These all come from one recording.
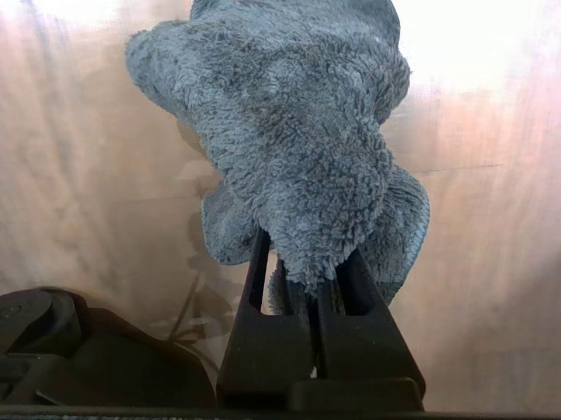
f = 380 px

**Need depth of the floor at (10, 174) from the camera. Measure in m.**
0.456 m

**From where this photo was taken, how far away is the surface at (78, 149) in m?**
0.447 m

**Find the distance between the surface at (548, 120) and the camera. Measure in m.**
0.442 m

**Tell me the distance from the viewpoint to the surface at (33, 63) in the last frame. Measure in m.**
0.409 m

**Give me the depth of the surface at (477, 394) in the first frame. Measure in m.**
0.614 m

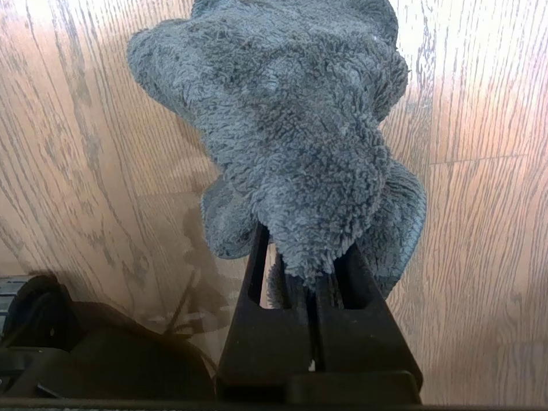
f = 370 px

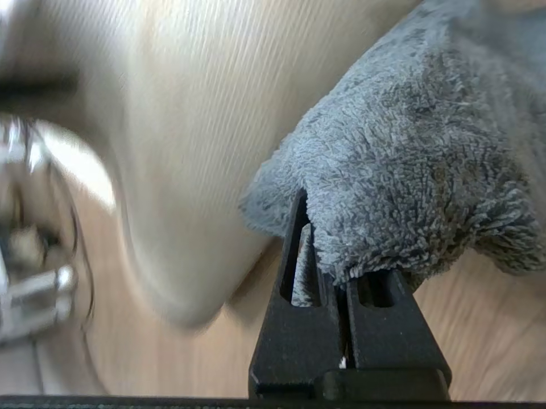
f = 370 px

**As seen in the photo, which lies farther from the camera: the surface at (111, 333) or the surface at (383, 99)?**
The surface at (111, 333)

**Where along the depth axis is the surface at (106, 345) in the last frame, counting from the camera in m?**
0.913 m

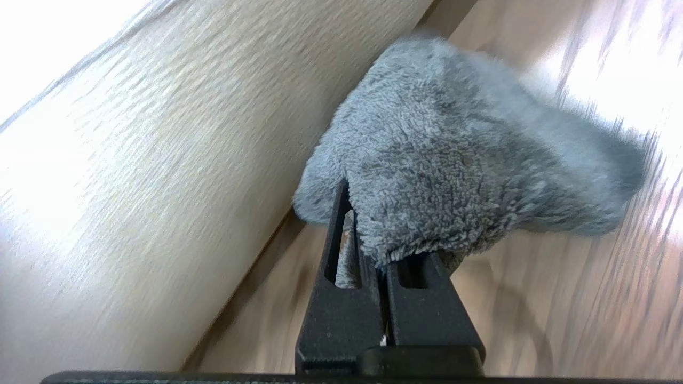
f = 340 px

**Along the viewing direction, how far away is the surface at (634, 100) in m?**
0.179 m

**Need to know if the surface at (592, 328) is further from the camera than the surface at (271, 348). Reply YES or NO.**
NO

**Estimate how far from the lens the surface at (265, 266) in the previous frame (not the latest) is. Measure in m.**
0.389 m

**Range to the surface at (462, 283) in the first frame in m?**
0.528 m

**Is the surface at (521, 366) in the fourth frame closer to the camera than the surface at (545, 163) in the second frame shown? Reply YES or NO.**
YES

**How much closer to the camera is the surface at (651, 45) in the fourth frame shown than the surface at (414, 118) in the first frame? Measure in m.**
0.261 m

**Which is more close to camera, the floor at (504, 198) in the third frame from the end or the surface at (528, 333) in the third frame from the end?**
The floor at (504, 198) in the third frame from the end

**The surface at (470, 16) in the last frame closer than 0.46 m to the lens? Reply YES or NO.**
YES

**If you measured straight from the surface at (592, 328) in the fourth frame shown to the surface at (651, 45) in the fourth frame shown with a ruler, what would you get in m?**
0.158 m

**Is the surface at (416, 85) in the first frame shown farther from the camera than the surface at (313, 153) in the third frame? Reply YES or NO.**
YES

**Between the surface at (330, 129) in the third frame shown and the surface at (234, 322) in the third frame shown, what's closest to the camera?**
The surface at (330, 129) in the third frame shown

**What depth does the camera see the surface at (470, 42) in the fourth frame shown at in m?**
0.205 m

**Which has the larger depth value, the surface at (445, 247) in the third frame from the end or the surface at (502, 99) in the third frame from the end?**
The surface at (445, 247) in the third frame from the end

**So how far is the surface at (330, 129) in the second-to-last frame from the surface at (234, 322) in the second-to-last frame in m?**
0.399 m

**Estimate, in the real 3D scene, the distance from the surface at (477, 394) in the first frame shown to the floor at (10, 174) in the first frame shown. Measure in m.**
0.764 m

